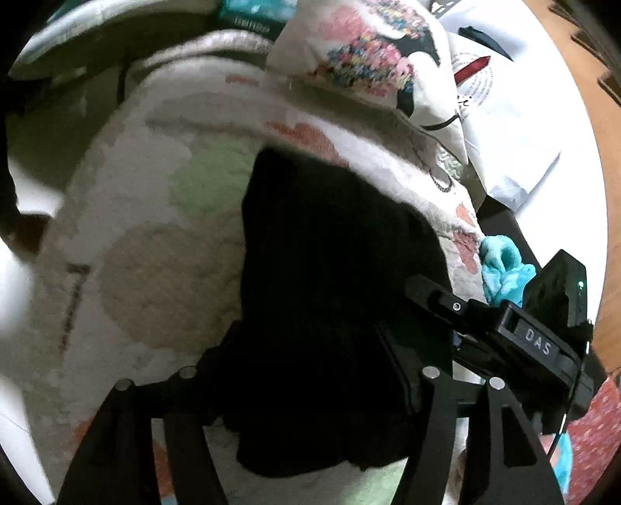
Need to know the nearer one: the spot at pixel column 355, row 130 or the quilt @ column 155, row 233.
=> quilt @ column 155, row 233
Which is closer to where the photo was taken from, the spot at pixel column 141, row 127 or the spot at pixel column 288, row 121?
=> spot at pixel column 141, row 127
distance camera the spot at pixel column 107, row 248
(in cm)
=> 11
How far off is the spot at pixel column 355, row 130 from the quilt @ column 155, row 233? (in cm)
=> 29
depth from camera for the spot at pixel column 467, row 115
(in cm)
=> 39
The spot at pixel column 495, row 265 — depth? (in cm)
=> 34
